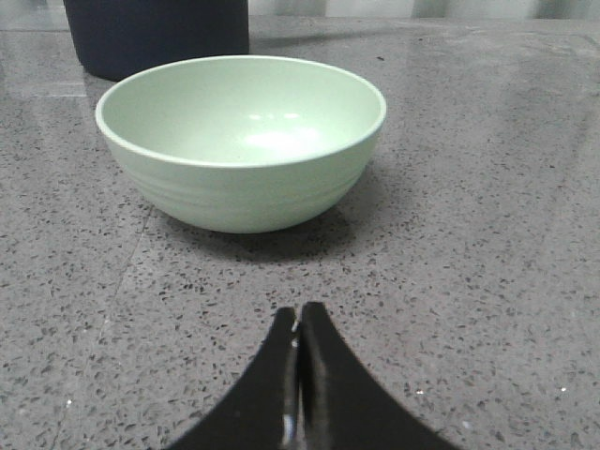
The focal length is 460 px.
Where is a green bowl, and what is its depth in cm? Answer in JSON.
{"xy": [240, 144], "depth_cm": 28.4}
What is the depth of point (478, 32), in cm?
58.0
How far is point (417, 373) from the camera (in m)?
0.164
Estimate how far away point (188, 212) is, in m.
0.195
